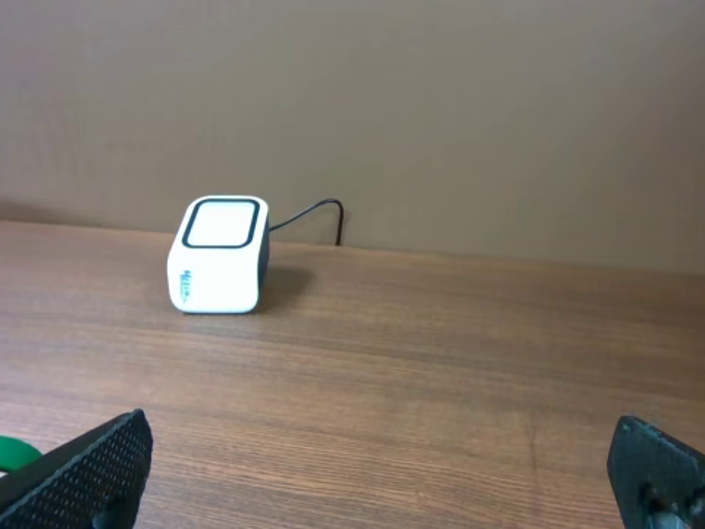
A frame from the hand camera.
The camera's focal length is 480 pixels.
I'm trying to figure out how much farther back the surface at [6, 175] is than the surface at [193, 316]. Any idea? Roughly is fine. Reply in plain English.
The surface at [6, 175] is 0.22 metres farther back.
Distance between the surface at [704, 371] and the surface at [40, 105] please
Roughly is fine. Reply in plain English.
Roughly 0.83 metres in a straight line.
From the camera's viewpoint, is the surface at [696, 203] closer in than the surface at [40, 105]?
yep
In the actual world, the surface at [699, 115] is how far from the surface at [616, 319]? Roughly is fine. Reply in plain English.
That's roughly 0.25 metres.
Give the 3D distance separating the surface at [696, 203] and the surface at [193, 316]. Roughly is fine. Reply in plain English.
Approximately 0.58 metres.
